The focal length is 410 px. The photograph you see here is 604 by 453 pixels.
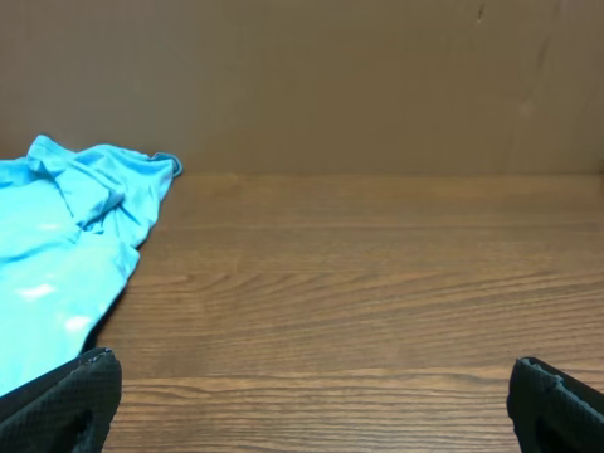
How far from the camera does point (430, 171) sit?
62.4cm

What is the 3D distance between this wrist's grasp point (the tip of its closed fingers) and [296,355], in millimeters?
231

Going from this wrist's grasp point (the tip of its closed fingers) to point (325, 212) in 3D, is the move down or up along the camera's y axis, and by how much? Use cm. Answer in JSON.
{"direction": "up", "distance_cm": 5.2}

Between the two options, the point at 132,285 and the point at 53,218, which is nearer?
the point at 132,285

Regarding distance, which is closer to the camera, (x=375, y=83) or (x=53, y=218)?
(x=53, y=218)

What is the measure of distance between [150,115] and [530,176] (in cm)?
57.8

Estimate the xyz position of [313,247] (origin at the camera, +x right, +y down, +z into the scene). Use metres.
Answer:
(0.014, 0.023, 0.448)

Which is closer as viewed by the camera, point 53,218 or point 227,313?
point 227,313

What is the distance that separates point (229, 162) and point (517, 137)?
43.2cm

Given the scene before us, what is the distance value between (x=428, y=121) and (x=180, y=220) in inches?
14.45

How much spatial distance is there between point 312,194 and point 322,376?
305 mm

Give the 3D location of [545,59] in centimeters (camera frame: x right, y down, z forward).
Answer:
(32.9, -22.6, 53.5)

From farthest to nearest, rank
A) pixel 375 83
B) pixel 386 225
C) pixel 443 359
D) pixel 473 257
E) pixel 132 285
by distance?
pixel 375 83 → pixel 386 225 → pixel 473 257 → pixel 132 285 → pixel 443 359

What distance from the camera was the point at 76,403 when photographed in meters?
0.08

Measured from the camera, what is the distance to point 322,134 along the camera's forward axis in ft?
1.92

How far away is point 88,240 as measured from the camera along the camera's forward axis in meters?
0.40

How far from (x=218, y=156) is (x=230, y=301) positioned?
0.964 ft

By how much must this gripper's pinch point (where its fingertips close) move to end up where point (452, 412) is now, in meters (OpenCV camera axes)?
(0.100, 0.093, 0.178)

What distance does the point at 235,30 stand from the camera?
50.8cm

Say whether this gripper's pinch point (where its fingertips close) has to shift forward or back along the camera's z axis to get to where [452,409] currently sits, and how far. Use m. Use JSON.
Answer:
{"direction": "forward", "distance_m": 0.180}

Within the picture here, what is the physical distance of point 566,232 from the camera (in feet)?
1.58

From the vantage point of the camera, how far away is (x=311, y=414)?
0.27m

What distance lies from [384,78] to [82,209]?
40.0 cm

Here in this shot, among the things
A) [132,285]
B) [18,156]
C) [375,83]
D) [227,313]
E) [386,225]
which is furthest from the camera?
[18,156]

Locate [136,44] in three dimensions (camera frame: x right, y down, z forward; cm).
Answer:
(-20.6, -22.6, 51.5)

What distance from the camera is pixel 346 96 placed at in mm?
556

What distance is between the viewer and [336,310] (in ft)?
1.19
